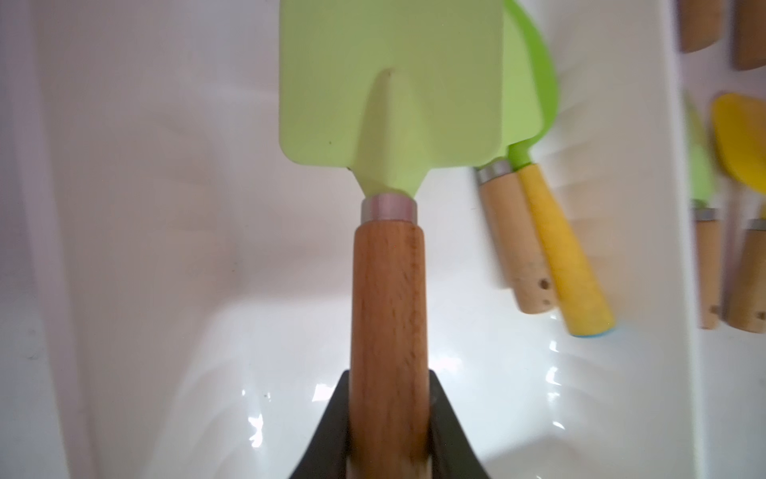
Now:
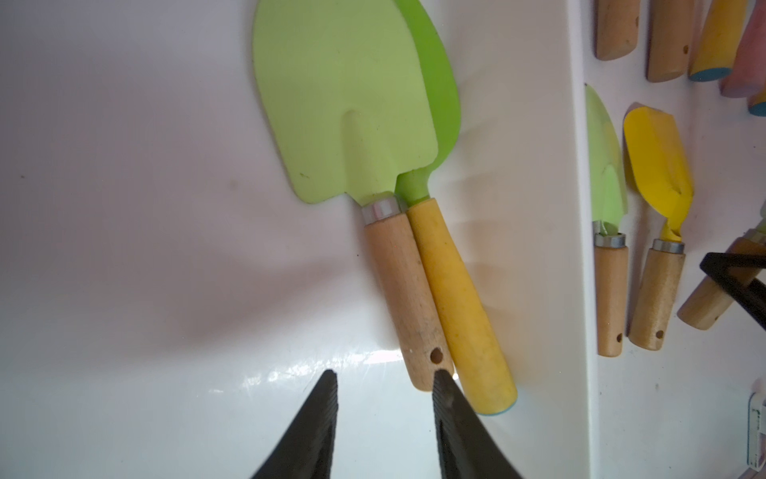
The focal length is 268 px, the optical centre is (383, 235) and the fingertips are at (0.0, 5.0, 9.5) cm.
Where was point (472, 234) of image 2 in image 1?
[572, 195]
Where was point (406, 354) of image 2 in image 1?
[517, 284]
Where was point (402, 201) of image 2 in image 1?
[512, 164]
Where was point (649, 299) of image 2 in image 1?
[747, 280]
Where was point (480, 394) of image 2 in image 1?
[582, 318]
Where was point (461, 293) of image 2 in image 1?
[564, 236]
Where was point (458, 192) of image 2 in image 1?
[558, 161]
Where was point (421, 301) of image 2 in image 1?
[531, 239]
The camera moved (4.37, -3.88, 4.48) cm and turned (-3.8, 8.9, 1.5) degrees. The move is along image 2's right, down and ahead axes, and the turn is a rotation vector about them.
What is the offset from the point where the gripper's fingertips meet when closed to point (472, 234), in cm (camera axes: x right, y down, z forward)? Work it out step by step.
Same point in image 1: (572, 195)
Lens distortion: small
Corrected for the turn = (572, 195) rotated by (3.8, -8.9, -1.5) degrees = (516, 177)
Disparity in y = 177 - 234 = -57 px
Pixels from centre = 177 - 235 = -58 px
Depth = (focal length * move down - pixels from centre * move ahead) / disparity = (268 * (-3.88) - (-58) * 4.48) / (-57) = (-1039.84 - (-259.84)) / (-57) = -780 / (-57) = 13.7 cm
Right of the camera = (x - centre x) * depth / focal length = (472 - 383) * 13.7 / 268 = 4.5 cm
Down from the camera = (y - centre y) * depth / focal length = (234 - 235) * 13.7 / 268 = -0.1 cm
Offset = (right, down, depth) - fingertips = (4.5, -0.1, 13.7) - (0.0, 5.0, 9.5) = (4.5, -5.1, 4.2) cm
Between the fingers? no
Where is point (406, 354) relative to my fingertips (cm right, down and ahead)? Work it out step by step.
Same point in image 1: (517, 284)
Lens distortion: small
Corrected for the turn = (517, 284) rotated by (3.8, -8.9, -1.5) degrees = (468, 261)
Disparity in y = 261 - 354 = -93 px
Pixels from centre = 261 - 235 = 26 px
Depth = (focal length * move down - pixels from centre * move ahead) / disparity = (268 * (-3.88) - 26 * 4.48) / (-93) = (-1039.84 - 116.48) / (-93) = -1156.32 / (-93) = 12.4 cm
Right of the camera: about 1.1 cm
Down from the camera: about 5.2 cm
Offset = (right, down, depth) - fingertips = (1.1, 5.2, 12.4) - (0.0, 5.0, 9.5) = (1.1, 0.2, 2.9) cm
Between the fingers? no
